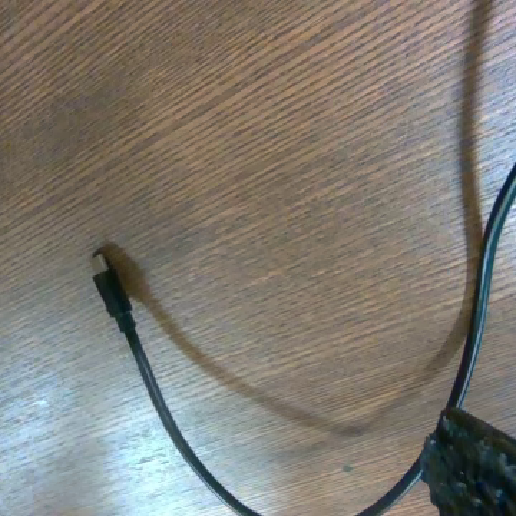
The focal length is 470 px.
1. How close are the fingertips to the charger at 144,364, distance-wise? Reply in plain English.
Close to 9.4 cm.
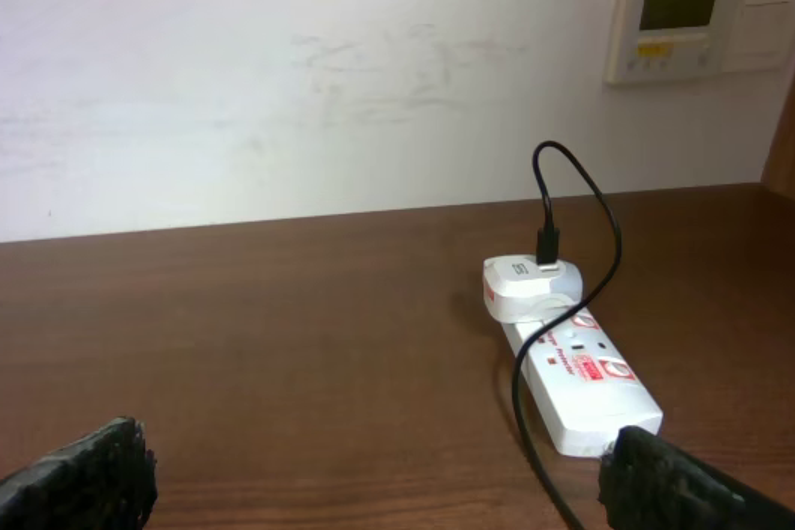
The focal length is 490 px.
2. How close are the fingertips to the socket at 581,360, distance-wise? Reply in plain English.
Close to 26.5 cm.
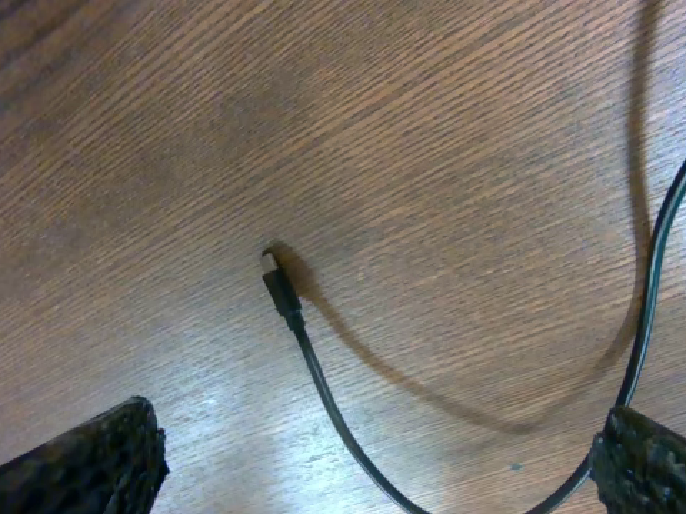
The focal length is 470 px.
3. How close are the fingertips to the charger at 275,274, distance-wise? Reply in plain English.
Close to 9.8 cm.
